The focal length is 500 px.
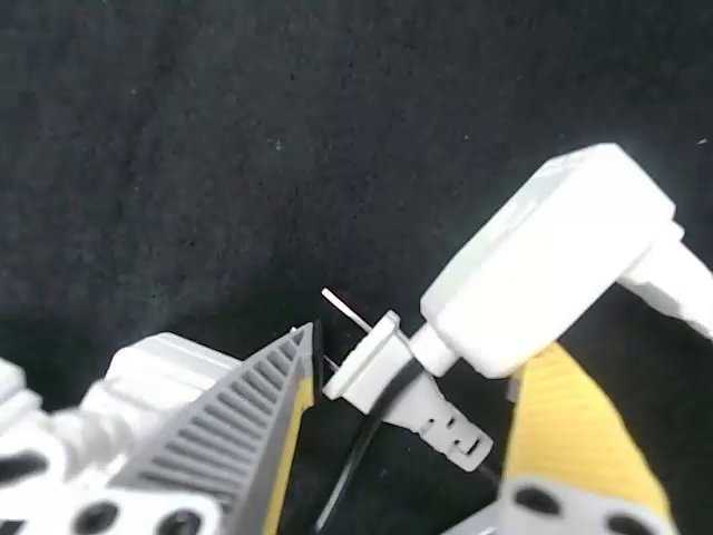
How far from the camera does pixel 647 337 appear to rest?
0.137 metres

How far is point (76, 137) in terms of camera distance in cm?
11.7

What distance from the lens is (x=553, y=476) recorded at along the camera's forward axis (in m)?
0.081

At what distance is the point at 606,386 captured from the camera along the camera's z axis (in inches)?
5.47

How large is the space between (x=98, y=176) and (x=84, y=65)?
25 millimetres

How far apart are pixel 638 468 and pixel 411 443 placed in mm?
62

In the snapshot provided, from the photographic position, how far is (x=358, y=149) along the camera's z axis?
0.122 m

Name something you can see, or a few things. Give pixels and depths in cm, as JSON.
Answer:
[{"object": "bigger white housing", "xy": [546, 269], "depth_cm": 10.5}]

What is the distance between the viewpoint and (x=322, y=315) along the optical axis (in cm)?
12.9

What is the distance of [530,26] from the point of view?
120 mm

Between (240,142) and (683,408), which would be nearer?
(240,142)

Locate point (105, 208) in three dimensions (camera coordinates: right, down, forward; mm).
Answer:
(-59, -14, 120)

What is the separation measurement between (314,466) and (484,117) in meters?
0.100

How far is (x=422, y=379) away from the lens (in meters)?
0.124

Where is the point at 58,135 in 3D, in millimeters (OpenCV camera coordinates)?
(-68, -31, 116)

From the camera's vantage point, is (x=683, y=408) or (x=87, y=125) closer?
(x=87, y=125)

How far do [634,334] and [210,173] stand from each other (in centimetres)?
11.9
